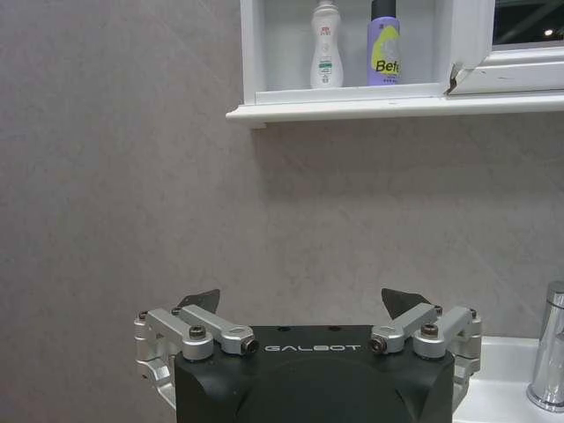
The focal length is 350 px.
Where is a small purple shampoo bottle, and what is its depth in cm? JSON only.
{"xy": [382, 52], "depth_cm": 48.3}
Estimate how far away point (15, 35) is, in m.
0.644
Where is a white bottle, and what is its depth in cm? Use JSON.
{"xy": [326, 75], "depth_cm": 50.9}
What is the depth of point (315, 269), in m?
0.628
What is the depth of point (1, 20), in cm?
64.4
